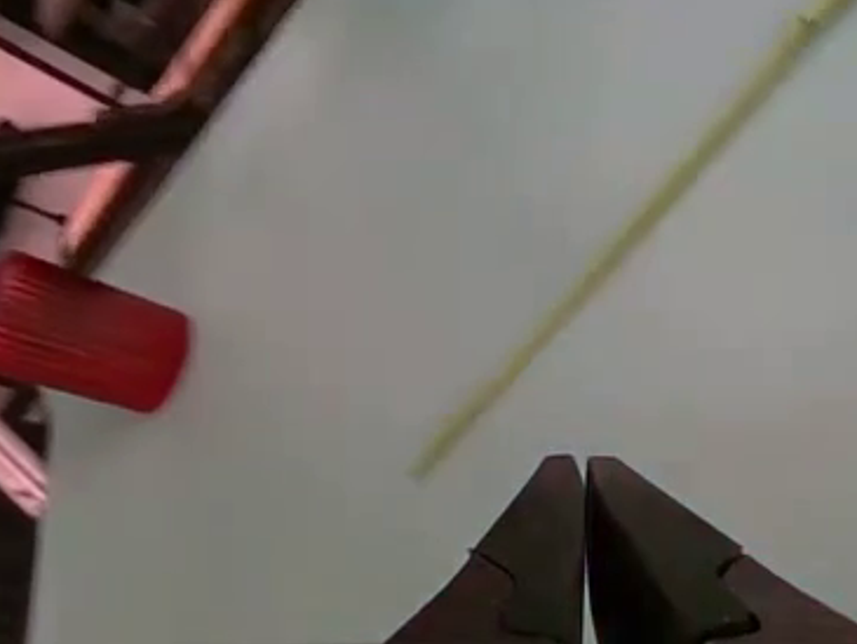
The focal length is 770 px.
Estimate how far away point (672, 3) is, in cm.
24.0
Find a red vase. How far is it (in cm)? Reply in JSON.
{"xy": [57, 332], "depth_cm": 35.2}
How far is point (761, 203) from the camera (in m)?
0.197
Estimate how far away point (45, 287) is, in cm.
35.1
